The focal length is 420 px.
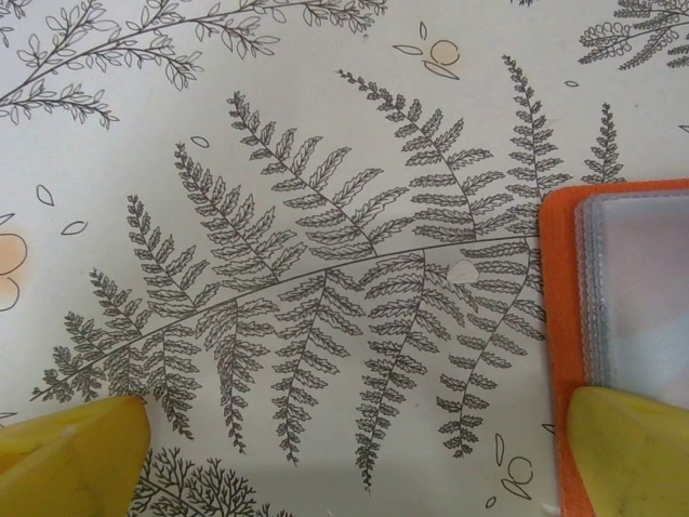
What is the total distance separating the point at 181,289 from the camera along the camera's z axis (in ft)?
0.344

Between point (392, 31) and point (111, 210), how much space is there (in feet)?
0.286

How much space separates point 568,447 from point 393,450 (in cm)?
4.0

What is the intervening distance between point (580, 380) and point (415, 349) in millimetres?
38

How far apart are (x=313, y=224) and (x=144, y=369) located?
0.178ft

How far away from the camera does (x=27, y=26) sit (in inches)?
4.58

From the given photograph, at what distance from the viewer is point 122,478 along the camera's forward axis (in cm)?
8.6

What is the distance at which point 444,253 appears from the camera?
0.103 m

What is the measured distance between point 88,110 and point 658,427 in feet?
0.477

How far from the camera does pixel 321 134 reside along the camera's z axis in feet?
0.356

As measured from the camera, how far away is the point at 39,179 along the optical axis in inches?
4.34

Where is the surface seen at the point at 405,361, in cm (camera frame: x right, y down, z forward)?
(1.4, 2.5, 10.0)

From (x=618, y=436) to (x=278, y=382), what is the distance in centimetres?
7.1

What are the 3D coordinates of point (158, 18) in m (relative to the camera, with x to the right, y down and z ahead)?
(-0.051, -0.066, 0.115)

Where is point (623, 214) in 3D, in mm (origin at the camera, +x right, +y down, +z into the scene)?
(65, -10, 96)

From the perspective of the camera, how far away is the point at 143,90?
0.112m

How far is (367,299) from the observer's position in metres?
0.103

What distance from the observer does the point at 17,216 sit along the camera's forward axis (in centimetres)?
10.9
